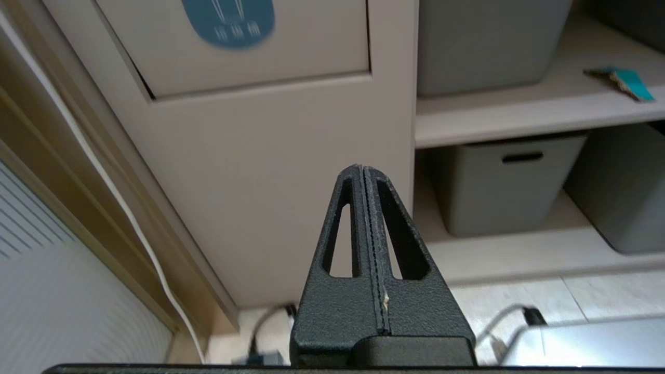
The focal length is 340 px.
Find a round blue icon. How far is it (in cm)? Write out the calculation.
Location: (228, 20)
Edge pixels: (191, 24), (274, 24)
Span in pixels = 274 - 191 = 83 px
True span ≈ 9.3 cm
Distance = focal length * true span / span in pixels = 340 * 9.3 / 83 = 38.1 cm
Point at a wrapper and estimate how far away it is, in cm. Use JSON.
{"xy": [621, 82], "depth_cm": 53.0}
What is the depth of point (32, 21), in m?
0.349
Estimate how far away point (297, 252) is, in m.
0.664
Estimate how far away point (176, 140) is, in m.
0.477
